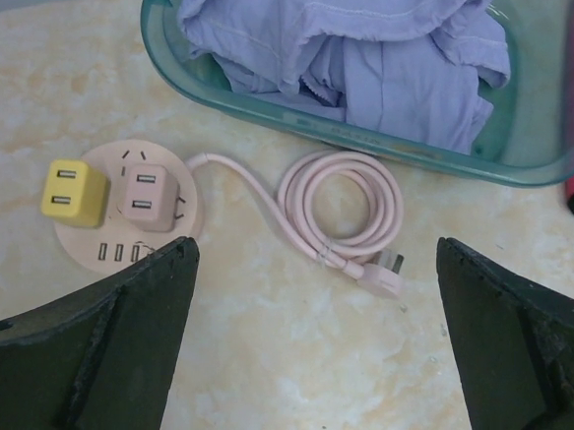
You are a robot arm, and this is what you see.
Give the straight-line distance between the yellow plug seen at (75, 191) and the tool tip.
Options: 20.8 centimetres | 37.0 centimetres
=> 20.8 centimetres
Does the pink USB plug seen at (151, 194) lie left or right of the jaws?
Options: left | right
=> left
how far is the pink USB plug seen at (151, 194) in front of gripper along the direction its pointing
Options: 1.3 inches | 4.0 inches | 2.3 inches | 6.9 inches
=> 4.0 inches
